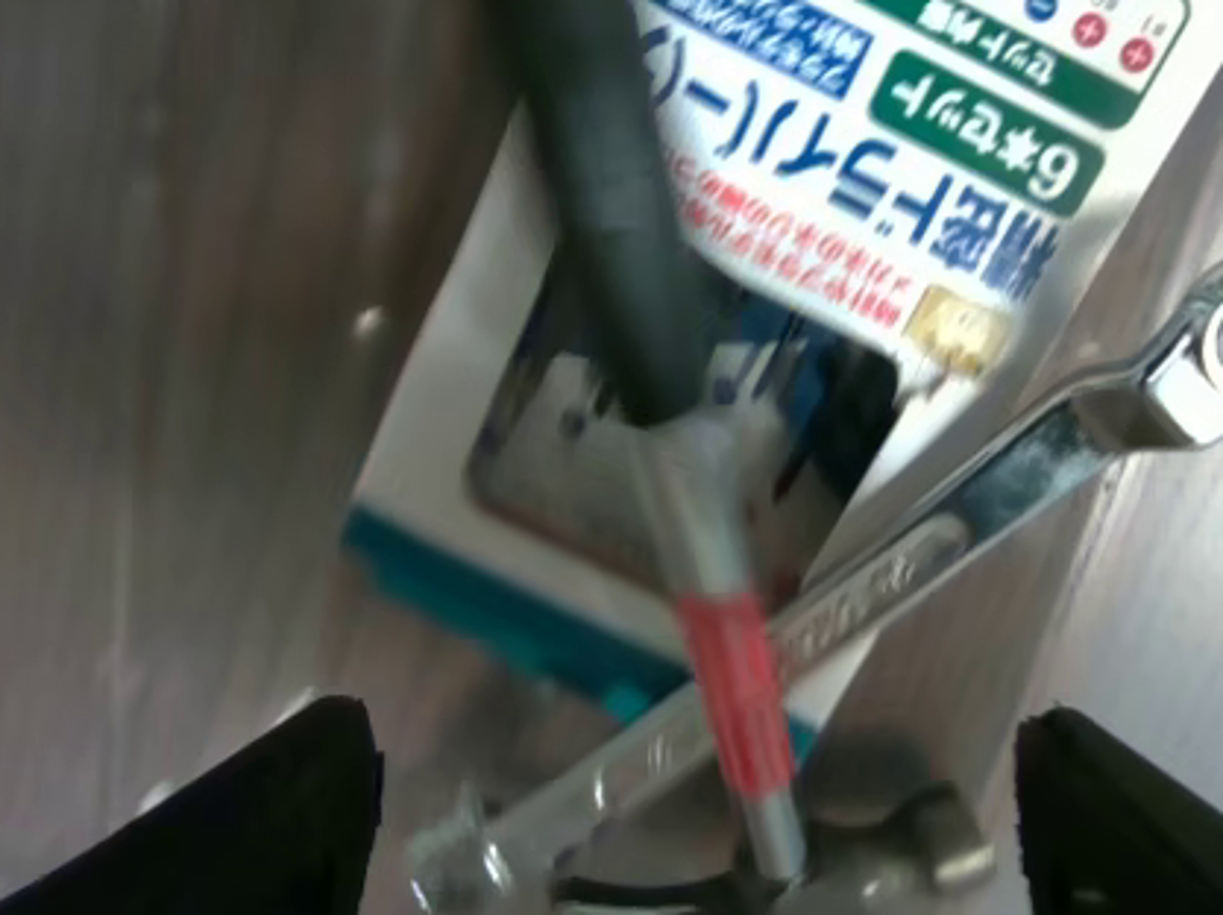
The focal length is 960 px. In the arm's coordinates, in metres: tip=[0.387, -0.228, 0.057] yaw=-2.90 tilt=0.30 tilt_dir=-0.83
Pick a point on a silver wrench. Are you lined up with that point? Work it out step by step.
Silver wrench: pixel (1148, 403)
Spot straight below the gripper: (730, 625)
Offset right in the image ≈ 0.050 m
Offset up in the image ≈ 0.032 m
Image right, in the arm's axes = (cos(yaw), sin(yaw)) = (cos(-2.90), sin(-2.90)) = (-0.971, -0.239)
Image up, in the arm's axes = (-sin(yaw), cos(yaw)) = (0.239, -0.971)
Move = offset right * image right + offset up * image up = 0.050 * (-0.971, -0.239) + 0.032 * (0.239, -0.971) = (-0.041, -0.043) m
Target = tip + move = (0.387, -0.228) + (-0.041, -0.043) = (0.346, -0.271) m
Distance to move = sqrt((-0.041)^2 + (-0.043)^2) = 0.059 m
Lined up (within 0.02 m)? 0.059 >= 0.02, so no
